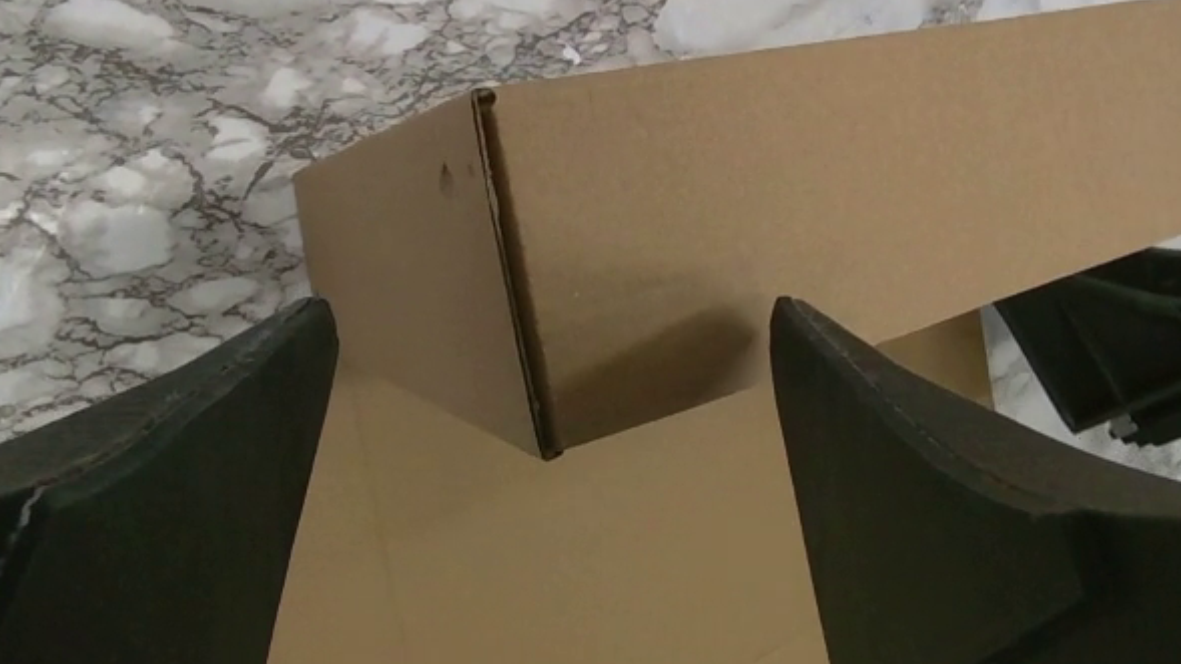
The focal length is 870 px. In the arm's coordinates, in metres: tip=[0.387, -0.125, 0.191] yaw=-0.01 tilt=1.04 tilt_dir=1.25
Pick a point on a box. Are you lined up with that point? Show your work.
Box: pixel (562, 235)
Spot straight below the gripper: (549, 315)
Offset right in the image: about -0.002 m
Offset up in the image: about 0.013 m
Image right, in the arm's axes = (cos(yaw), sin(yaw)) = (cos(-0.01), sin(-0.01)) = (1.000, -0.010)
Image up, in the arm's axes = (-sin(yaw), cos(yaw)) = (0.010, 1.000)
Move = offset right * image right + offset up * image up = -0.002 * (1.000, -0.010) + 0.013 * (0.010, 1.000) = (-0.002, 0.013) m
Target = tip + move = (0.387, -0.125) + (-0.002, 0.013) = (0.385, -0.112) m
Length of the move = sqrt((-0.002)^2 + 0.013^2) = 0.013 m
Lined up (within 0.02 m)? 0.013 < 0.02, so yes
